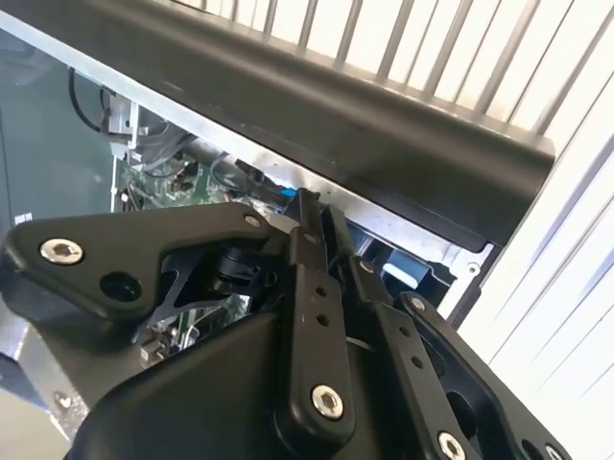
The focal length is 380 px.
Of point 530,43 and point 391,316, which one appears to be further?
point 530,43

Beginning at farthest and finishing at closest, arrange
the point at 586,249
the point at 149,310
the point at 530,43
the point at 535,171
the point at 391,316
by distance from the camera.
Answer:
the point at 586,249, the point at 530,43, the point at 535,171, the point at 391,316, the point at 149,310

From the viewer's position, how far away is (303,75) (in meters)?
0.154

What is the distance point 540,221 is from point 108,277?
297 mm

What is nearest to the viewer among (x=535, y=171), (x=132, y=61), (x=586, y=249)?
(x=535, y=171)

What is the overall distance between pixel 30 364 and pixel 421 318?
0.093 m

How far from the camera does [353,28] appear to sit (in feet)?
0.957

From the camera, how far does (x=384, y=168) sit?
142mm

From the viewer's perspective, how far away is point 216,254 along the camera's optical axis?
0.349ft

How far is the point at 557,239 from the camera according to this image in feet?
0.906

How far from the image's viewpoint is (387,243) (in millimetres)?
166

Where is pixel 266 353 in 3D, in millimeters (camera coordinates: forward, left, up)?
(77, 8, -25)

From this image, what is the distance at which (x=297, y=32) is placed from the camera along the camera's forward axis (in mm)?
313

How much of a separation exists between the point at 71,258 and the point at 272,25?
308 mm

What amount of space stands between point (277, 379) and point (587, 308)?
0.300 metres

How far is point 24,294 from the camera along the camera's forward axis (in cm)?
6.6

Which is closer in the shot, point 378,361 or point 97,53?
point 378,361

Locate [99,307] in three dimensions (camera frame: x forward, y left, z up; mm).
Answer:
(65, 36, -14)

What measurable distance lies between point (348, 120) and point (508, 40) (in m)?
0.180

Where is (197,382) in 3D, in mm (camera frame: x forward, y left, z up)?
(64, 18, -26)

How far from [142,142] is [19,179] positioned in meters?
0.238

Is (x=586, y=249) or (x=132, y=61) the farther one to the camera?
(x=586, y=249)

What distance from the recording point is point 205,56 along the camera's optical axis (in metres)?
0.168
